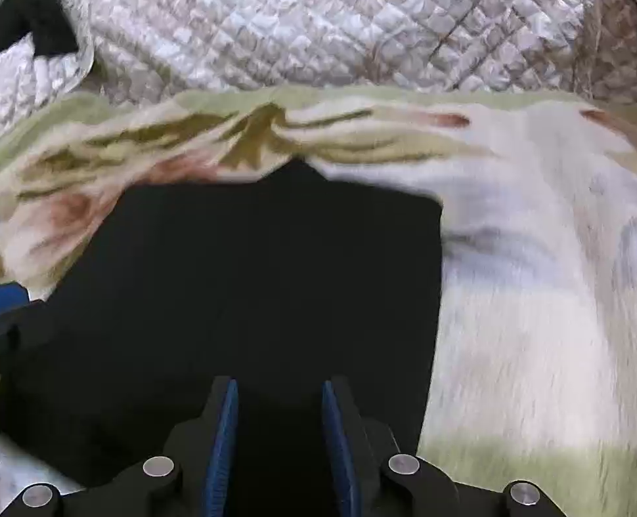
viewer distance to the spot at pixel <344, 77> - 49 centimetres.
camera range to the spot at pixel <360, 274> - 19 centimetres.
the spot at pixel <91, 481> / the spot at pixel <225, 303> distance - 10 centimetres.
the spot at pixel <190, 327> depth from viewpoint - 17 centimetres.
range delta the spot at pixel <30, 106> minus the spot at pixel <225, 303> - 30 centimetres.
the spot at pixel <91, 481> distance to camera - 13 centimetres.
estimated depth of the spot at pixel <262, 100> - 47 centimetres.
